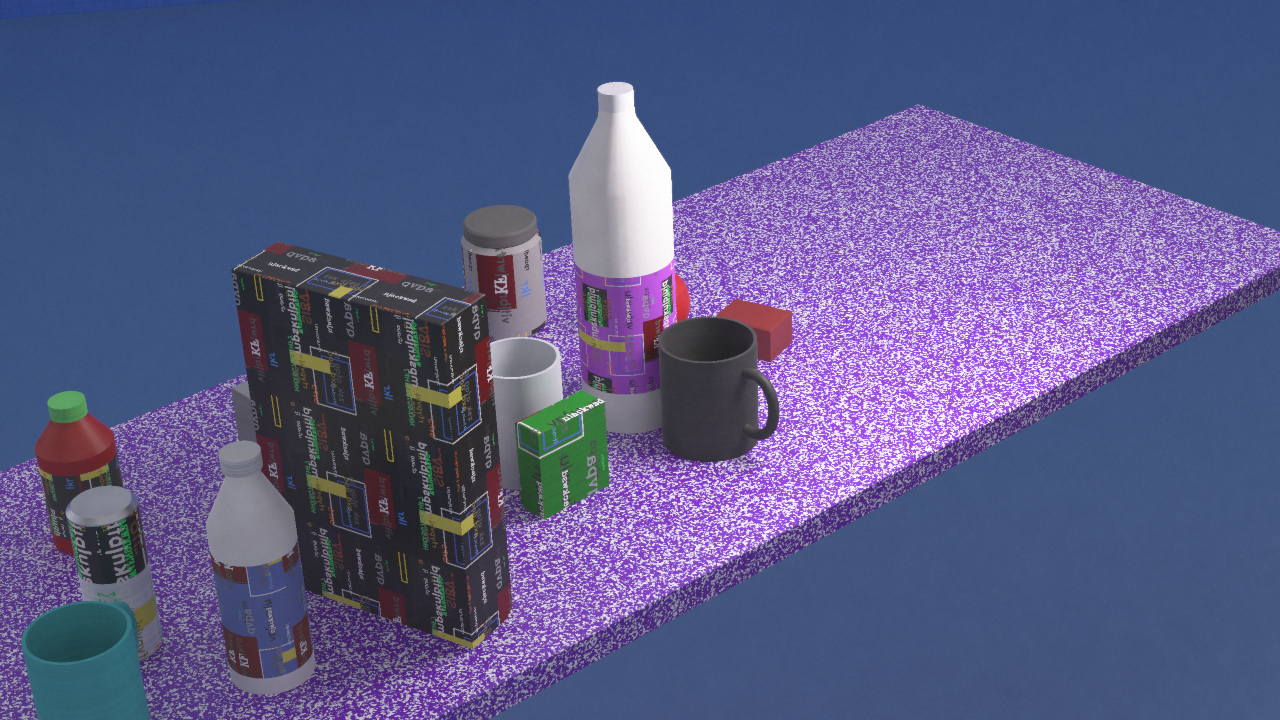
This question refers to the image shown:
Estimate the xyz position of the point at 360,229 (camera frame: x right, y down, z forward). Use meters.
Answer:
(-0.517, -0.241, 3.979)

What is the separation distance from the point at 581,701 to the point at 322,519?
109.8 centimetres

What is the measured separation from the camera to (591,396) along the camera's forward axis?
5.943 feet

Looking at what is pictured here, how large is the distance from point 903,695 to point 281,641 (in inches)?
50.23

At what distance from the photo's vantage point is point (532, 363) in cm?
186.3

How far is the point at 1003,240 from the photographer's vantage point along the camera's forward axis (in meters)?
2.231

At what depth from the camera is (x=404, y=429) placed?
5.179 feet

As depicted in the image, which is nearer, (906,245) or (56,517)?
(56,517)

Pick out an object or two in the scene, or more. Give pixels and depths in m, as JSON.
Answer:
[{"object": "bottle", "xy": [258, 577], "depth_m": 1.558}, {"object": "jar", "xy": [506, 268], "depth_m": 2.036}]

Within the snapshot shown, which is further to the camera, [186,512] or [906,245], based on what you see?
[906,245]

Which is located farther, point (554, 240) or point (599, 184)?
point (554, 240)

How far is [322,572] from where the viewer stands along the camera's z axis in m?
1.703

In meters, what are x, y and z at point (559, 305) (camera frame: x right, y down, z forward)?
(-0.080, -0.054, 2.145)

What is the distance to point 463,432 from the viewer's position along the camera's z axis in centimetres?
156.6

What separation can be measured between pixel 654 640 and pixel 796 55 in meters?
2.137

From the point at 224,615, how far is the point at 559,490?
331 millimetres

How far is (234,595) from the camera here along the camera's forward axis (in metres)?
1.567

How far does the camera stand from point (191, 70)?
4.744 metres
